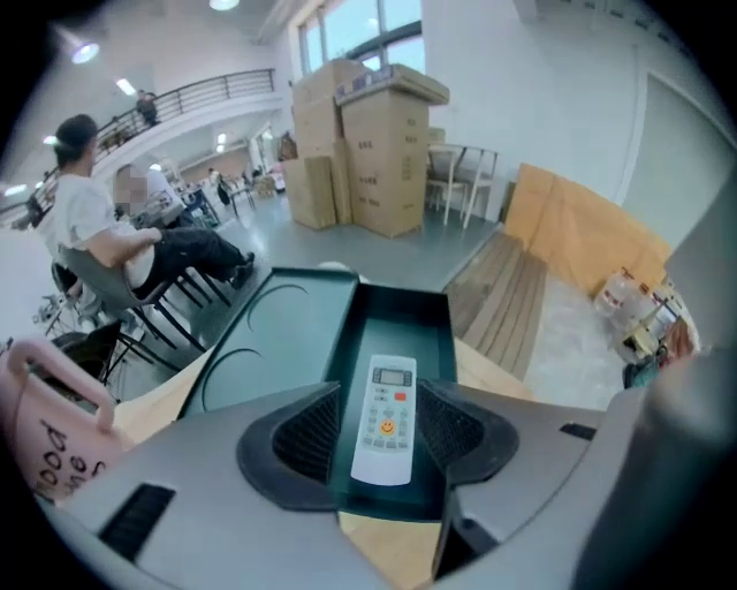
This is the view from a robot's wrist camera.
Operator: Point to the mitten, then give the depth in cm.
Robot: Not in this picture.
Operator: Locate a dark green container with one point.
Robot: (399, 305)
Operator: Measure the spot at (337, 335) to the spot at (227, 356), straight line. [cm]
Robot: 13.5 cm.
